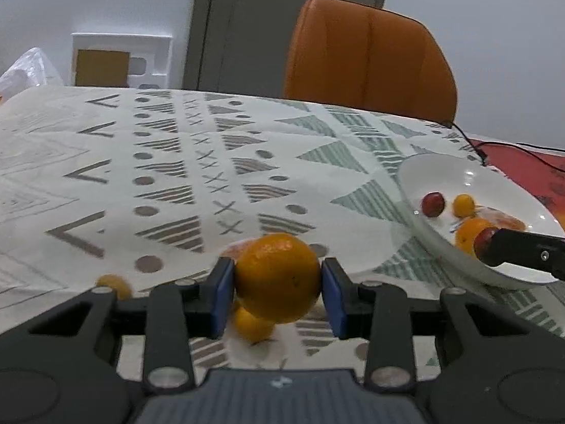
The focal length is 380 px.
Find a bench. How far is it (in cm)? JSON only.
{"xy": [29, 192], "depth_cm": 26.3}
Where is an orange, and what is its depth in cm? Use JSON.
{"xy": [279, 277], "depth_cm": 12.9}
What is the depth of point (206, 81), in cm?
169.7
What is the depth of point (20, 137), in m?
0.33
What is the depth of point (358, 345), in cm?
21.9
